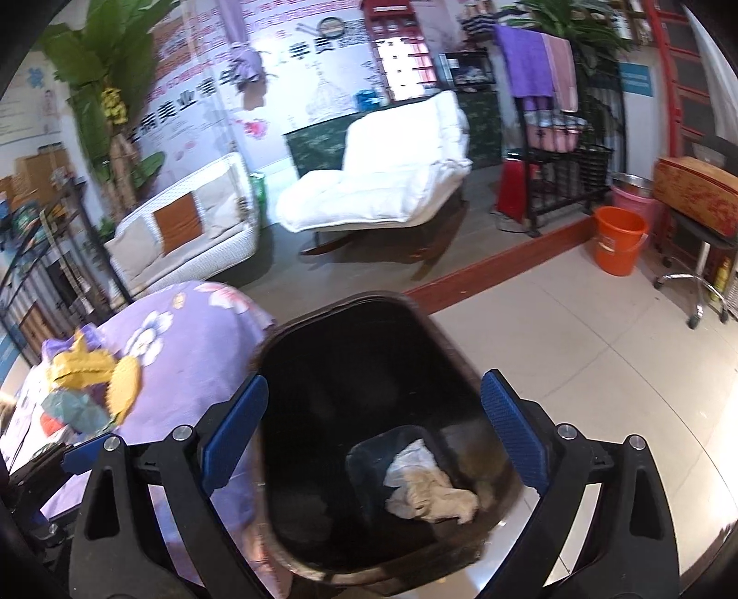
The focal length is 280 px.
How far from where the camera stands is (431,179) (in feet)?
3.025

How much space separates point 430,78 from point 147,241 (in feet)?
9.042

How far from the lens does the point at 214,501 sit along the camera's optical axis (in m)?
0.154

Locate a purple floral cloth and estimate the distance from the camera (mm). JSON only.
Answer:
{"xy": [194, 332], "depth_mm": 318}

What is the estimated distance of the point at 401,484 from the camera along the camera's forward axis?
15.19 inches

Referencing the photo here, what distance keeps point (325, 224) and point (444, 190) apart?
52.2 centimetres

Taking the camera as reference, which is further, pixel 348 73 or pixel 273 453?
pixel 348 73

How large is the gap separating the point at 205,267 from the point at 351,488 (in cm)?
128.9

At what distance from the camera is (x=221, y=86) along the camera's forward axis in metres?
1.677

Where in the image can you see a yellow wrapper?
(97, 369)

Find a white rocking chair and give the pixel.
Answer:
(383, 184)

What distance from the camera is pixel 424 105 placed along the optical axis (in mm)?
1399

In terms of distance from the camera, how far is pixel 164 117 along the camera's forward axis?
1623 millimetres

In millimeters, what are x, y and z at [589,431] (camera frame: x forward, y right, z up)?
(572, 616, -385)

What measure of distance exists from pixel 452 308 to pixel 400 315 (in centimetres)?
85.9

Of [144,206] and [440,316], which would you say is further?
[144,206]

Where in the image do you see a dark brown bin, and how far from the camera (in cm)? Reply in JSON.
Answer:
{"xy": [346, 360], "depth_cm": 38.2}

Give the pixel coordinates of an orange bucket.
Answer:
(618,240)

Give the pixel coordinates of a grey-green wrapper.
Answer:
[76,408]

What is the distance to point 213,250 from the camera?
125.6 cm

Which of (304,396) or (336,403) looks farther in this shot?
(336,403)

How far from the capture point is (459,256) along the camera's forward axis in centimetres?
119.9

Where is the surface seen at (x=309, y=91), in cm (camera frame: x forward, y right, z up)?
(195.0, -56.4, 180.4)
